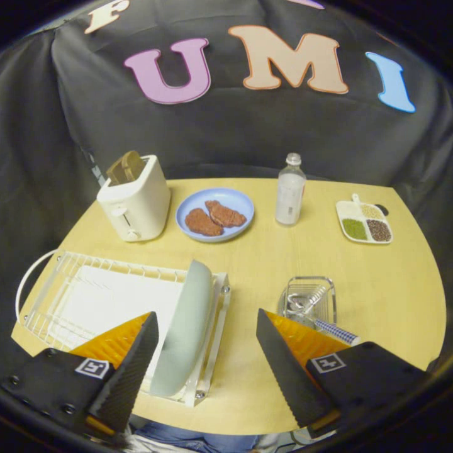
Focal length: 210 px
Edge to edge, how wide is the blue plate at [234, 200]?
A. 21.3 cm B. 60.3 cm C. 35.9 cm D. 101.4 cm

A.

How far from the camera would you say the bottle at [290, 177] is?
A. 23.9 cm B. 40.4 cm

B.

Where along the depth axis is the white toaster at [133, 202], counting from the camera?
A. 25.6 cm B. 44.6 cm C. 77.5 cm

B.

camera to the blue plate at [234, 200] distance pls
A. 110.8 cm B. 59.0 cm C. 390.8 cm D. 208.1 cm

B.

